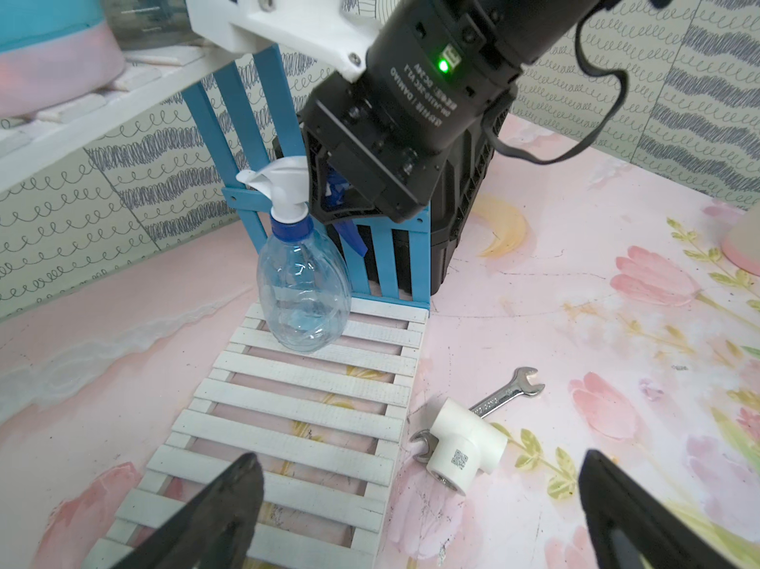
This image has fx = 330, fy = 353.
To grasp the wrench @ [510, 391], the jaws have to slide right.
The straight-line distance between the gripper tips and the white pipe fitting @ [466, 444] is 7.7 in.
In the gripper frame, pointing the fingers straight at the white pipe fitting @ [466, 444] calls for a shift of 1.5 in right and 5.8 in down.
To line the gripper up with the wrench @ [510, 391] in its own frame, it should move 3.6 in right and 6.2 in down.
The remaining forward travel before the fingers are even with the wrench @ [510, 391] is 7.6 in.
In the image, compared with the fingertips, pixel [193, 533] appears lower.
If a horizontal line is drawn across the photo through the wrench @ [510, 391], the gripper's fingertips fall below it.
